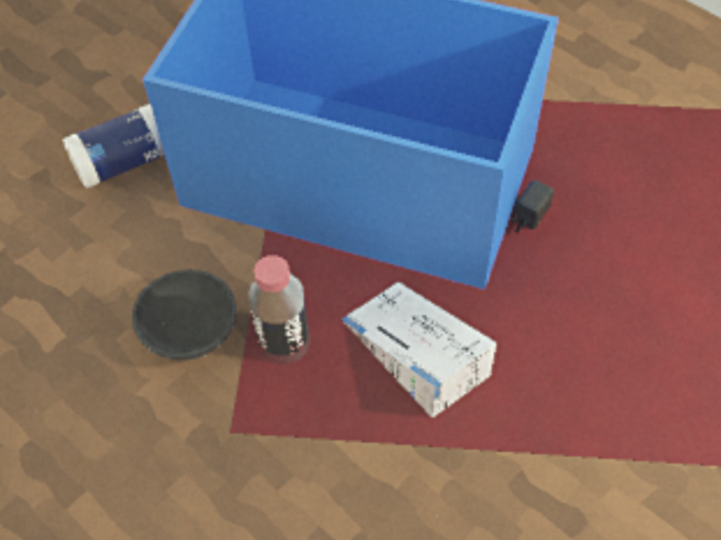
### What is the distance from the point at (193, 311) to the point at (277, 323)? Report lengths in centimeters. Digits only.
13.2

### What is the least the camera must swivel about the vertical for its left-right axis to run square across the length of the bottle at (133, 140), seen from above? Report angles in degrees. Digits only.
62

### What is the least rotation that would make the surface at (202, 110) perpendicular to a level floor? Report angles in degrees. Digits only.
0

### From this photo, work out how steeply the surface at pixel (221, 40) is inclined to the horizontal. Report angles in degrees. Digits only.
90

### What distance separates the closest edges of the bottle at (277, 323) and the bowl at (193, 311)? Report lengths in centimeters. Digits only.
2.1

